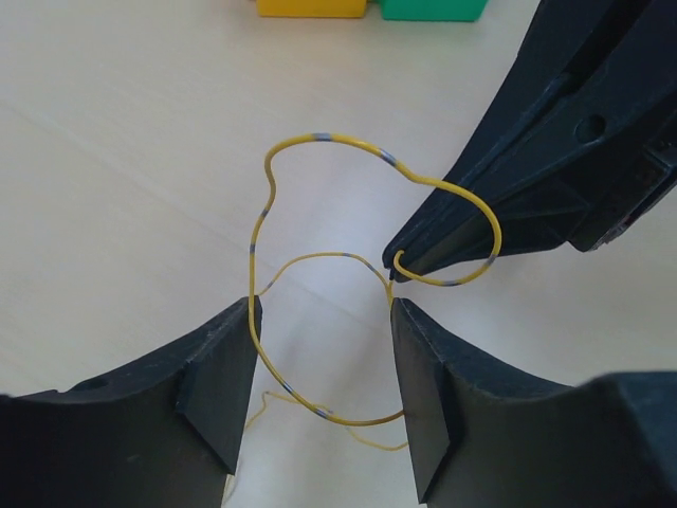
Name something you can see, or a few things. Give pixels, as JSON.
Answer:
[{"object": "yellow cable", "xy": [317, 139]}]

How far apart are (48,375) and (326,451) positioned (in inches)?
7.23

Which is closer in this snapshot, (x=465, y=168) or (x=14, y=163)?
(x=465, y=168)

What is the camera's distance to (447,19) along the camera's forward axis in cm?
41.3

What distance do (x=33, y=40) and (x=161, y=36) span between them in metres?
0.102

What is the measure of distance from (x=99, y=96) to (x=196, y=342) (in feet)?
1.064

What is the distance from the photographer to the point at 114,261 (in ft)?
0.952

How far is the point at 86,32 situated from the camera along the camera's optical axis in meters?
0.355

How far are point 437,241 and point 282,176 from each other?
0.209 meters

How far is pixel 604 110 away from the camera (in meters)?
0.121

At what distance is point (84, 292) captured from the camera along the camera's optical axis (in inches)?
11.04

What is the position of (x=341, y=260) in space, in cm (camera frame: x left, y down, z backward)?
(0.0, 0.1, -31.2)

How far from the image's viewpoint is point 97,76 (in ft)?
1.120

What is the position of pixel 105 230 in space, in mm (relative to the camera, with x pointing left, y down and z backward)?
(171, -22, -297)

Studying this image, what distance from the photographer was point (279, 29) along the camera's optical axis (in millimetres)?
384

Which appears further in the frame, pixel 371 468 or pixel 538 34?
pixel 371 468

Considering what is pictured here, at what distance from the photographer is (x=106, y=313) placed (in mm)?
278

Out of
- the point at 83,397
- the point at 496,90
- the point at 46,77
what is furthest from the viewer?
the point at 496,90
